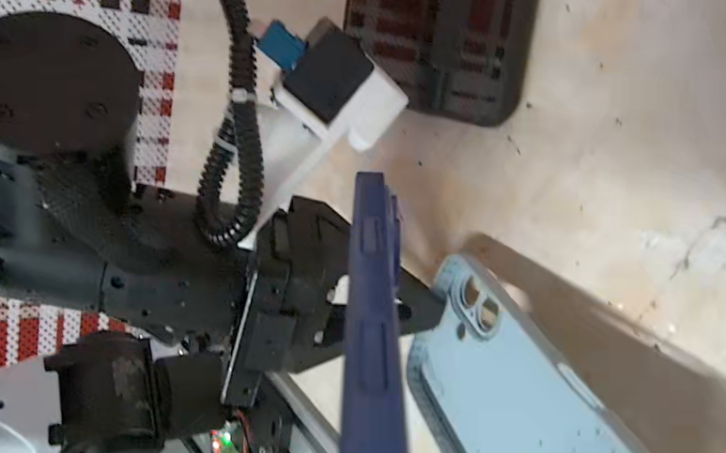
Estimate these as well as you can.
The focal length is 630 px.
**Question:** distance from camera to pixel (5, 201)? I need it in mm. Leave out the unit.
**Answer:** 209

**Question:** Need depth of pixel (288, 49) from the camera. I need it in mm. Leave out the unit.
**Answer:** 248

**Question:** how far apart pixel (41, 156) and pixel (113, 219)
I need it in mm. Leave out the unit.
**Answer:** 49

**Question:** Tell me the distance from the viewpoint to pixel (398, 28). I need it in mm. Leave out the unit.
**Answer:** 343

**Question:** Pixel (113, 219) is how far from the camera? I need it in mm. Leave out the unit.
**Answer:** 234

